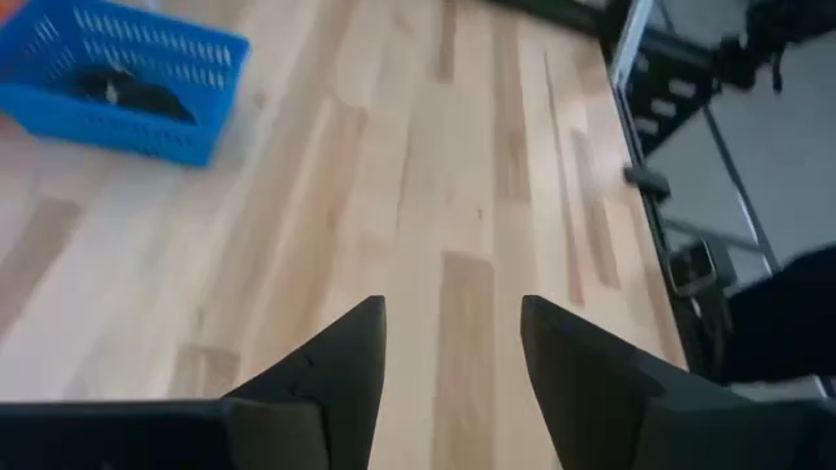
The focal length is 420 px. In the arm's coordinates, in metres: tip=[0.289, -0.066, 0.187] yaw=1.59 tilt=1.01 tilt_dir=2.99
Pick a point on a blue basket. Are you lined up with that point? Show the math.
Blue basket: pixel (62, 34)
Going straight down, the gripper lands at: (353, 450)
Error right in the image: about -0.269 m
Error up in the image: about 0.279 m
Image right, in the arm's axes = (cos(yaw), sin(yaw)) = (cos(1.59), sin(1.59)) = (-0.019, 1.000)
Image up, in the arm's axes = (-sin(yaw), cos(yaw)) = (-1.000, -0.019)
Move = error right * image right + error up * image up = -0.269 * (-0.019, 1.000) + 0.279 * (-1.000, -0.019) = (-0.274, -0.274) m
Goal = tip + move = (0.289, -0.066) + (-0.274, -0.274) = (0.015, -0.340) m
Distance to move = sqrt((-0.274)^2 + (-0.274)^2) = 0.387 m
Lined up (within 0.02 m)? 0.387 >= 0.02, so no
